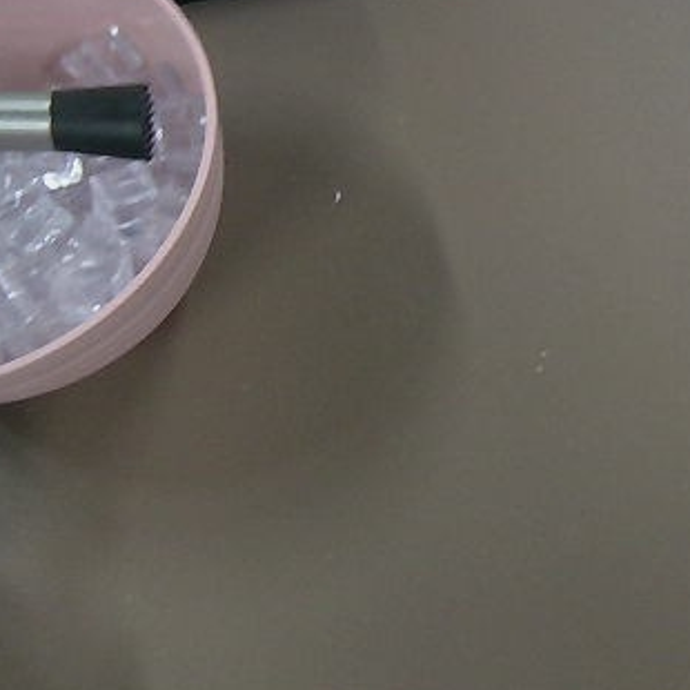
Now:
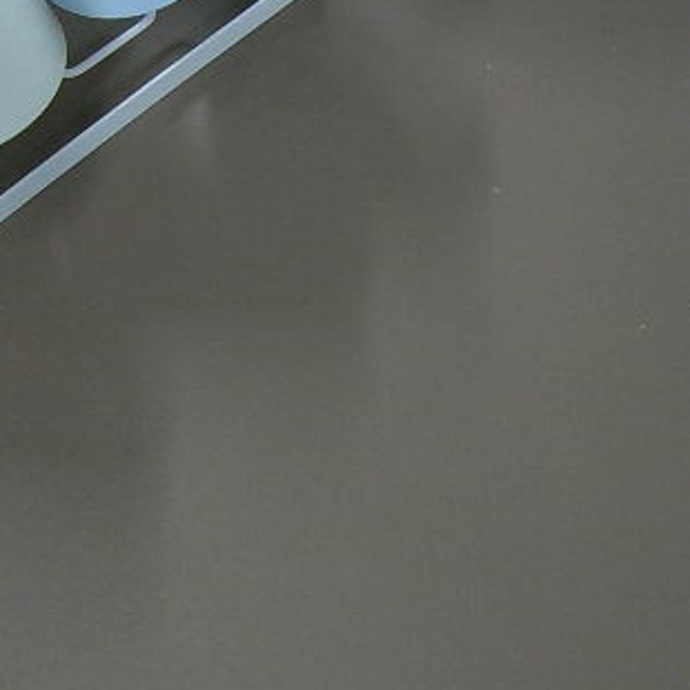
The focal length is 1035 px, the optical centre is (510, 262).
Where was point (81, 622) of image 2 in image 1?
out of view
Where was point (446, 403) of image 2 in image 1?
out of view
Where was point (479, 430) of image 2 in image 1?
out of view
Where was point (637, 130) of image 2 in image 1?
[291, 621]
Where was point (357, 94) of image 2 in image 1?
out of view
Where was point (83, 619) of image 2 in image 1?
out of view
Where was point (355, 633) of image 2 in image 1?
out of view
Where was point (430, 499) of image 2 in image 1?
out of view
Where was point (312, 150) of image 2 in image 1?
out of view
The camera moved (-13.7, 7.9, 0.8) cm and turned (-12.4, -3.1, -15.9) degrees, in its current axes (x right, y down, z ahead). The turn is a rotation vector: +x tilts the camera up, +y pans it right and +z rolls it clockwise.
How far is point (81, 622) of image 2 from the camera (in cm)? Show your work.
In image 1: out of view, so can't triangulate
Depth by eye ≈ 37.4 cm
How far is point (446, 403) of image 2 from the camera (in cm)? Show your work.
In image 1: out of view, so can't triangulate
Depth by eye ≈ 39.3 cm
